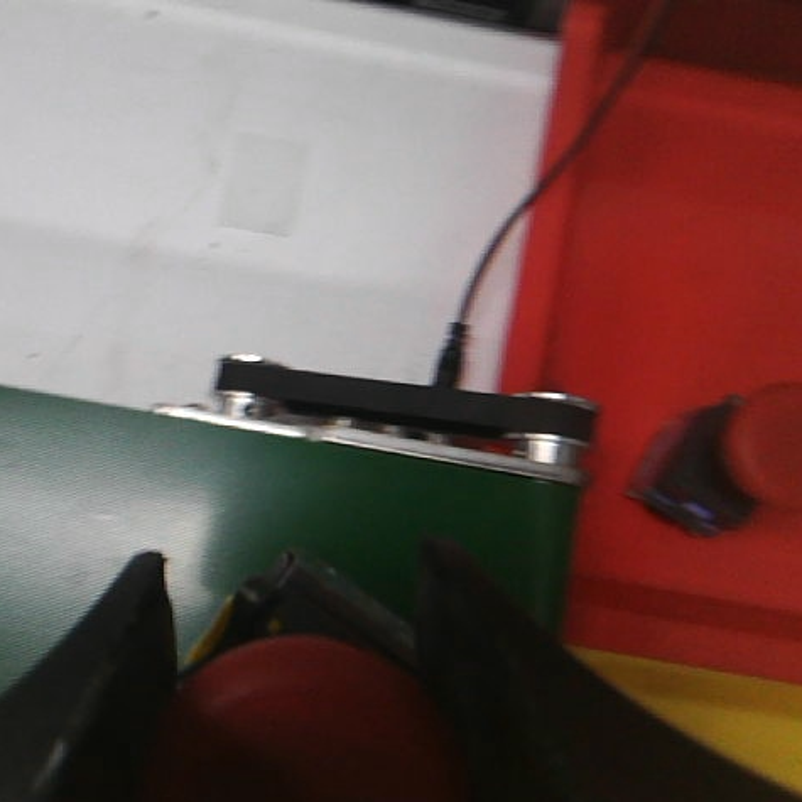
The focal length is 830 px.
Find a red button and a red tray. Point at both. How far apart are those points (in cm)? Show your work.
Red button: at (777, 438), depth: about 23.5 cm
Red tray: at (676, 277), depth: about 32.7 cm
Offset across the image: about 5.9 cm
Depth offset = 32.7 - 23.5 = 9.2 cm
Straight-line distance = sqrt(offset across the image^2 + depth offset^2) = sqrt(5.9^2 + 9.2^2) = 10.9 cm
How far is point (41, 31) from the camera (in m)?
0.35
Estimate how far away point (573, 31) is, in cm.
31.9
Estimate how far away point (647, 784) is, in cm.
6.3
